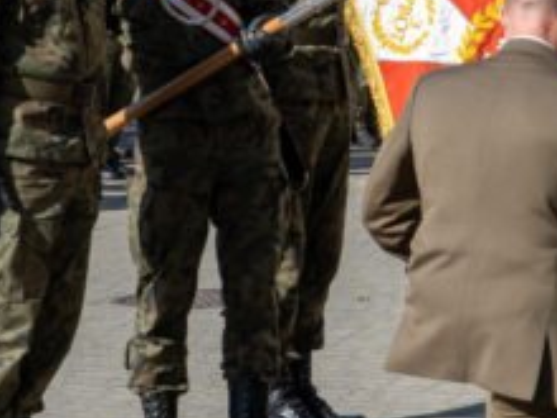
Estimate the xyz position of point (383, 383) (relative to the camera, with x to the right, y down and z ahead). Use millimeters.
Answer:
(378, 628, 9501)

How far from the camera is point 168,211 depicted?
25.7 ft

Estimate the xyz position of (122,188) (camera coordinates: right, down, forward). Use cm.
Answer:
(-102, -13, 1727)

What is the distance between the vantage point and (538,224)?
610 centimetres

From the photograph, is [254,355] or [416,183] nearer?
[416,183]

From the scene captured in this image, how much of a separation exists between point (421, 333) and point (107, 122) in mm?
1916

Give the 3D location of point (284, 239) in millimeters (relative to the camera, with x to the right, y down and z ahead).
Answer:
(20, 95, 8285)

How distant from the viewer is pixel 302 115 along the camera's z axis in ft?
27.3

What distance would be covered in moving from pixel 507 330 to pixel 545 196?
325 mm

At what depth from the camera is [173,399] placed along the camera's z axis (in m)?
7.80

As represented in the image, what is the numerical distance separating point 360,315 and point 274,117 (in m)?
3.38

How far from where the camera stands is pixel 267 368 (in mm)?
7873

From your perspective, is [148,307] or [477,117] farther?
[148,307]

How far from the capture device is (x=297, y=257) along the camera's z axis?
8296 millimetres

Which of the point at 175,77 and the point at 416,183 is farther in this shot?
the point at 175,77

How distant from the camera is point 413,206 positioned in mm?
6367

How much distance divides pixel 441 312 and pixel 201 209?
1.79 m

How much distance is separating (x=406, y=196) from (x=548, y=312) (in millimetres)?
483

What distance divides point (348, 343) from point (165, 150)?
2.83 metres

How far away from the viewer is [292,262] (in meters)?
8.30

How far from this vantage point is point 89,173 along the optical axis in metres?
7.45
